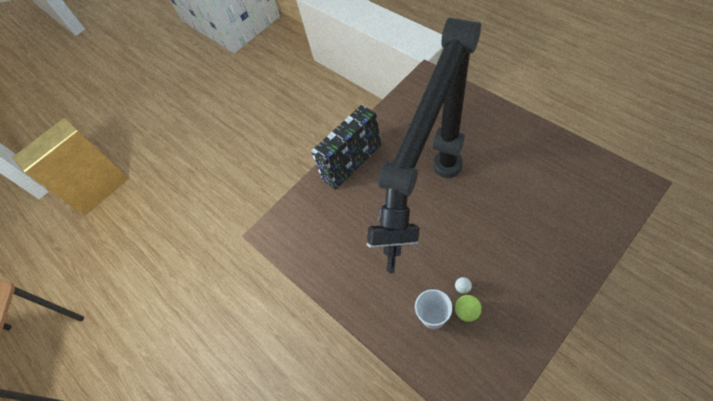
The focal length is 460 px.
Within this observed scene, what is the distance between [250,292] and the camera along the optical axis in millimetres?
2177

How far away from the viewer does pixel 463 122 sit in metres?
1.535

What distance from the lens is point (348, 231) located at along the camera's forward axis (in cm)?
139.6

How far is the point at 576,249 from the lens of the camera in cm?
126.6

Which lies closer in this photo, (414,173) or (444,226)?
(414,173)

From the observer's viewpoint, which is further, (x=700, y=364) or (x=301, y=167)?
(x=301, y=167)

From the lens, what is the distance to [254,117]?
272.7 cm

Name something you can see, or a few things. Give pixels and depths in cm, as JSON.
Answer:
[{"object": "cup", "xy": [433, 308], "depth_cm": 123.9}, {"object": "ball", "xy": [468, 308], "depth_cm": 116.5}, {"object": "box", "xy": [347, 146], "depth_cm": 138.2}]

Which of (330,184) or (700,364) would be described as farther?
(700,364)

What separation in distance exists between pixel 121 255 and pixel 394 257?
180.4cm

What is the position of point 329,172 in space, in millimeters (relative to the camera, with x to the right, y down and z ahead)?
(-82, -85, 1386)

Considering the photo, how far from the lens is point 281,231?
4.687 feet

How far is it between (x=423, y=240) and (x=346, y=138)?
374 mm

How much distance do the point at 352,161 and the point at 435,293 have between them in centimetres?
49.6

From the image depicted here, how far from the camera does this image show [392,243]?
1126 mm

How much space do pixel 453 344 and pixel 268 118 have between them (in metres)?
1.896

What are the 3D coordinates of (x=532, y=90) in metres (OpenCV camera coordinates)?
(0.961, -0.601, 2.526)

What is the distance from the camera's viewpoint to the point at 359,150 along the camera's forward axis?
1.447 m
